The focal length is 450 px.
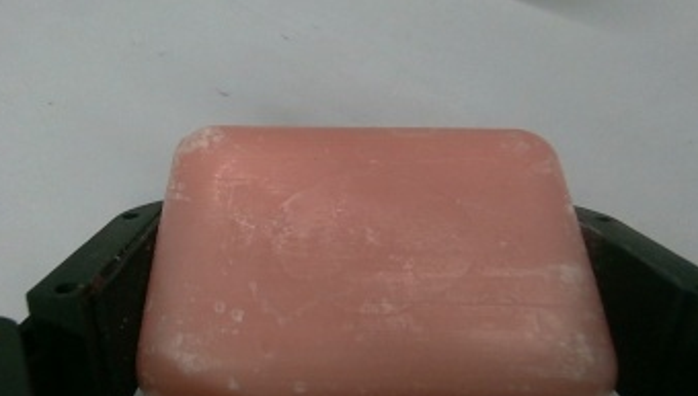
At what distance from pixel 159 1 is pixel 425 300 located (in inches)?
5.19

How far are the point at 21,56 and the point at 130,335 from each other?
11.1 centimetres

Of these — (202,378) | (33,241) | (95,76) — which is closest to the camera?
(202,378)

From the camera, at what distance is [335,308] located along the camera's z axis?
6.7cm

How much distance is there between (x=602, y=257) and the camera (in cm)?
7.8

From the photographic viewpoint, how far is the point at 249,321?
6.5cm

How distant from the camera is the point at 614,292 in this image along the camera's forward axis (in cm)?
7.6

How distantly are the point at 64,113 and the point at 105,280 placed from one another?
8.2cm

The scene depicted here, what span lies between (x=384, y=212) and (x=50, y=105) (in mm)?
108

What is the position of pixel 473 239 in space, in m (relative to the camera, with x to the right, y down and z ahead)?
(0.020, 0.007, 0.074)

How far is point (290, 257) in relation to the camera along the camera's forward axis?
0.230 feet

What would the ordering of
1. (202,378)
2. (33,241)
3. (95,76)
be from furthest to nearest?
(95,76) > (33,241) > (202,378)

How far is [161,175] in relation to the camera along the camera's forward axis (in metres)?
0.114

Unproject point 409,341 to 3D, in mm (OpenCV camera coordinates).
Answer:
(9, 21, 65)

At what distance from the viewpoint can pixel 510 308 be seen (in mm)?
68

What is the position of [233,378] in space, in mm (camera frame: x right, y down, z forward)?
(-16, 26, 62)

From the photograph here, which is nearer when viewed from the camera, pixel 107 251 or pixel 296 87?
pixel 107 251

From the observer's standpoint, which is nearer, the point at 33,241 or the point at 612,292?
the point at 612,292

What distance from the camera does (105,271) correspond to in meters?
0.065

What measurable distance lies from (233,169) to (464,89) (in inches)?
3.11

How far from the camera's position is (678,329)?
65 mm

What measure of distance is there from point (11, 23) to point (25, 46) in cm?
1.2

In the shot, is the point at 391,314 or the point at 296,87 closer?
the point at 391,314
